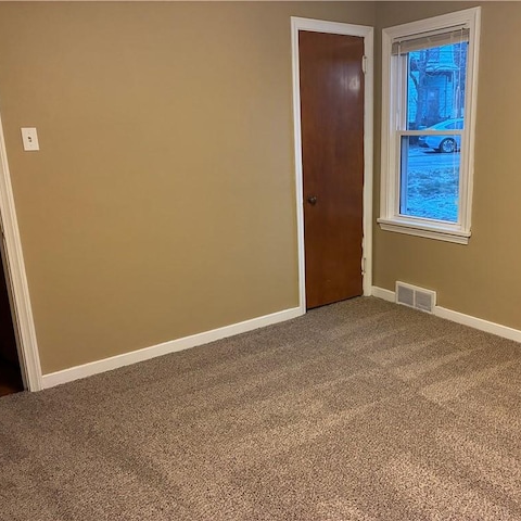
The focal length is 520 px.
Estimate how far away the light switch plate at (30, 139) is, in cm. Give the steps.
Endpoints: (28, 127), (31, 151)
Real span ~ 12.6 cm
Span in pixels = sqrt((31 - 28)**2 + (151 - 127)**2) = 24 px
Distance = focal length * real span / span in pixels = 520 * 12.6 / 24 = 273.0 cm
